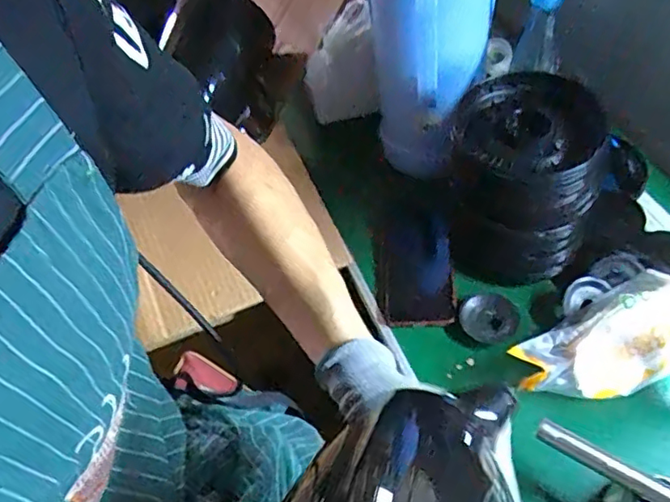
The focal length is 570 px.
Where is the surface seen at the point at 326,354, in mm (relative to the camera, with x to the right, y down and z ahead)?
(-5, 66, 368)

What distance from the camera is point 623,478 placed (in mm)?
433

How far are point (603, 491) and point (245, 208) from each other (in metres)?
0.383

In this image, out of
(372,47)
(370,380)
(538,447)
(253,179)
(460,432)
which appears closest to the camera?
(460,432)

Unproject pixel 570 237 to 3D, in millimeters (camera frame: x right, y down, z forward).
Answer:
(252, -15, 589)

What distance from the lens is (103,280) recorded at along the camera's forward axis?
314 millimetres

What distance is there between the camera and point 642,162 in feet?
2.051

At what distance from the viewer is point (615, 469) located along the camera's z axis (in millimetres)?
437

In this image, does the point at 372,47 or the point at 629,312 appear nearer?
the point at 629,312

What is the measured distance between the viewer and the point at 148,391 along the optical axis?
1.270 feet

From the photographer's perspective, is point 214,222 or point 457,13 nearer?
point 214,222

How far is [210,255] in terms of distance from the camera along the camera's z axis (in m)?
0.627

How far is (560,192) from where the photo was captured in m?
0.499

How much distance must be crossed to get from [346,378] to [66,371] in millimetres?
152

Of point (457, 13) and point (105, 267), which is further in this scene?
point (457, 13)

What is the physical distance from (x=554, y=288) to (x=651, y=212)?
0.174m

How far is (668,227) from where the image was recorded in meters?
0.641

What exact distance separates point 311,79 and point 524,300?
1.252ft

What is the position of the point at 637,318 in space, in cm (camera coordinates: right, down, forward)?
(28.8, 6.5, 52.0)

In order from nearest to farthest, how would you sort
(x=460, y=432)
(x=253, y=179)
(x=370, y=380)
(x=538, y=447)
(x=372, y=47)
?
(x=460, y=432) < (x=370, y=380) < (x=253, y=179) < (x=538, y=447) < (x=372, y=47)

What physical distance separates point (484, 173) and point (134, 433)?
1.272 ft

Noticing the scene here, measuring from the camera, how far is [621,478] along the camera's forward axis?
434mm

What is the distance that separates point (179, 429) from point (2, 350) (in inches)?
5.79
